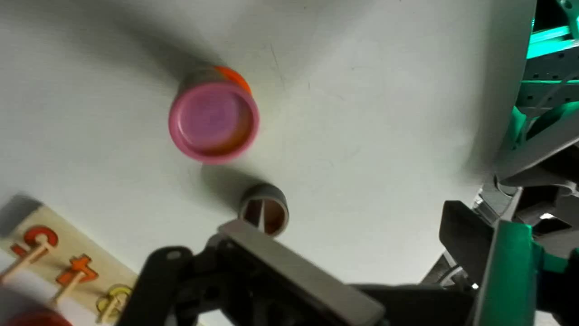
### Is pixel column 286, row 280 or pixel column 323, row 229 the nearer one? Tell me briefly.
It looks like pixel column 286, row 280 is nearer.

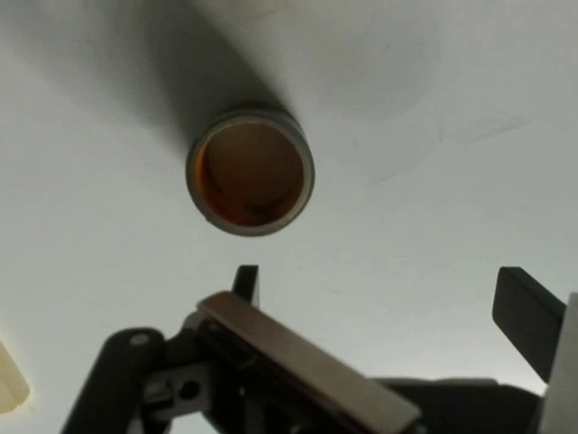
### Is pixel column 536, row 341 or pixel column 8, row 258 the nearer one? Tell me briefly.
It looks like pixel column 536, row 341 is nearer.

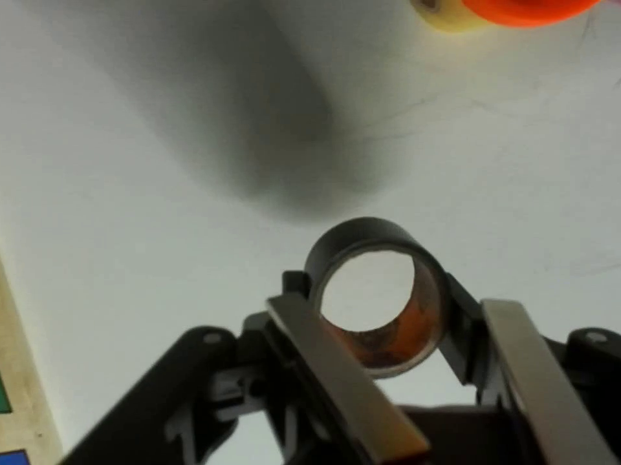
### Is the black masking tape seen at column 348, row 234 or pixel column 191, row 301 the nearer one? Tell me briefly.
It looks like the black masking tape seen at column 348, row 234 is nearer.

